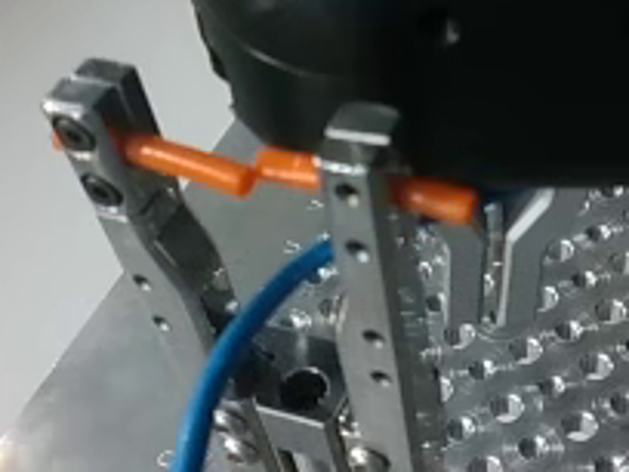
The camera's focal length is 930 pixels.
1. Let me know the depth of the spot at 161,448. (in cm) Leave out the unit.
26.1
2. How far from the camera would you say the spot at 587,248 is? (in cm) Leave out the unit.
29.3
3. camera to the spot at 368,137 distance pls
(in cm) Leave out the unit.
7.4
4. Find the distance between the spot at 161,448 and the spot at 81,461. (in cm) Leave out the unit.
2.2
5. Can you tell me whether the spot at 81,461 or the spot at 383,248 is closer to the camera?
spot at 383,248
